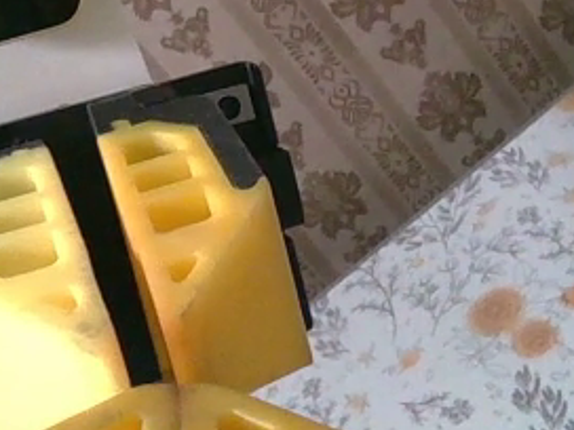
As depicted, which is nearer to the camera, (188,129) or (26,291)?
(26,291)

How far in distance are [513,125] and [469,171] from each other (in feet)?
0.338

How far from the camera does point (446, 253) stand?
65.9cm

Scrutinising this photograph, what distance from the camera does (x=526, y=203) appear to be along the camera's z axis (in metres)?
0.645

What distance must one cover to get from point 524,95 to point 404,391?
33.9 cm

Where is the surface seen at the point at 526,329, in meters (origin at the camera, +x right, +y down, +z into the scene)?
(0.149, 0.071, 0.560)

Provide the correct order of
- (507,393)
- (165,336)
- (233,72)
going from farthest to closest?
(507,393) → (233,72) → (165,336)

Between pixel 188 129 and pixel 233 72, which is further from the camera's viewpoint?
pixel 233 72

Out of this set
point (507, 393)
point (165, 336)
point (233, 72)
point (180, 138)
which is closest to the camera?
point (165, 336)

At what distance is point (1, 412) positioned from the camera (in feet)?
0.411

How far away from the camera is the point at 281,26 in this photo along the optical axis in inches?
27.81

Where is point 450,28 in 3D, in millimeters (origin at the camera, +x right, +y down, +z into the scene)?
(145, -168, 749)

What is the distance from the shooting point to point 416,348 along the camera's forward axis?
60.6 cm

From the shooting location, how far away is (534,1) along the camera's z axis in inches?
29.95

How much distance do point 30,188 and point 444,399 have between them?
0.451 m

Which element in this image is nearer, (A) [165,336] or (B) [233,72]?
(A) [165,336]

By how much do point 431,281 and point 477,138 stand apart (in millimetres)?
205

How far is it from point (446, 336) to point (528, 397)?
0.279ft

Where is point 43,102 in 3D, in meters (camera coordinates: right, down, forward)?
(-0.058, -0.027, 0.189)

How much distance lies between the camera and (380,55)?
74.1cm

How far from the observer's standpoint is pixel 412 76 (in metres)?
0.757

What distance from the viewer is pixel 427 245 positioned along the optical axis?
0.682 m

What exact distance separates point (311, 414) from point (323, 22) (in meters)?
0.324
